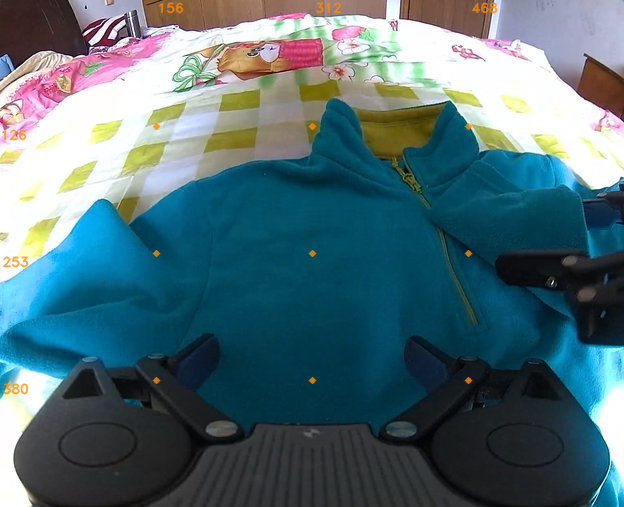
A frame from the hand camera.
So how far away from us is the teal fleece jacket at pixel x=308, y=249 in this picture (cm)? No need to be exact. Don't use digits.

twenty centimetres

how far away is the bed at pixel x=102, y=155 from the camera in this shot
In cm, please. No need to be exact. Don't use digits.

thirty-two centimetres

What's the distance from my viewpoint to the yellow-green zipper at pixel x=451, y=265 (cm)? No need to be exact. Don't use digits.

nineteen centimetres

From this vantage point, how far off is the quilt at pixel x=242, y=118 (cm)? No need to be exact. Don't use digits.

thirty-five centimetres

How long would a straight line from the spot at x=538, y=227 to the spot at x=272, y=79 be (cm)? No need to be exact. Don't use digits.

forty centimetres

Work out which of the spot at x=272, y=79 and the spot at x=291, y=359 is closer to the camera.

the spot at x=291, y=359

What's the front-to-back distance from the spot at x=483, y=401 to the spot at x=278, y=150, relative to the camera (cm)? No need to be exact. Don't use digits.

twenty-one centimetres

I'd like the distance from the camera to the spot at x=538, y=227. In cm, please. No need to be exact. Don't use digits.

fifteen centimetres

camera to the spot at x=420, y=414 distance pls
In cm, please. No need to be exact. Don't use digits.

six centimetres

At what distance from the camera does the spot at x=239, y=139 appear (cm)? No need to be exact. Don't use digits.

thirty-one centimetres

